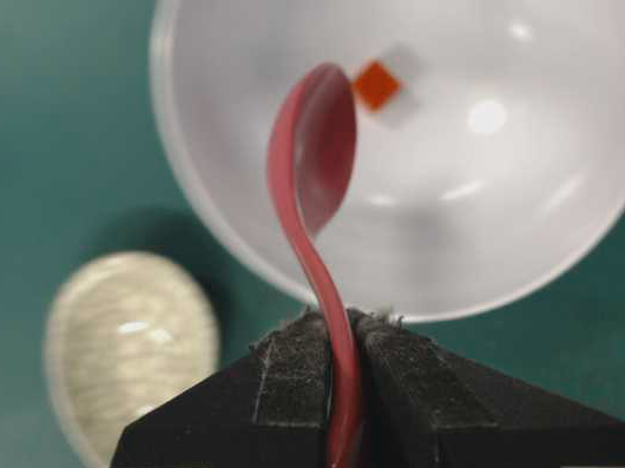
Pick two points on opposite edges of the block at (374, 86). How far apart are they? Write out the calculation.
Real size: about 1.4 cm
Edges: (361, 73), (389, 100)
Apparent size = sqrt((389 - 361)^2 + (100 - 73)^2) = 39 px
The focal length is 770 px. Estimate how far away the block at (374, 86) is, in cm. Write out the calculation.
Depth = focal length * real size / apparent size = 770 * 1.4 / 39 = 27.6 cm
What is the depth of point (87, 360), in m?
0.305
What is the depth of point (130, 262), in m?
0.285
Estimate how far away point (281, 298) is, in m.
0.311
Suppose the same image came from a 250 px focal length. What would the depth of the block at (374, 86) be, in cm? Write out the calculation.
Depth = focal length * real size / apparent size = 250 * 1.4 / 39 = 9.0 cm
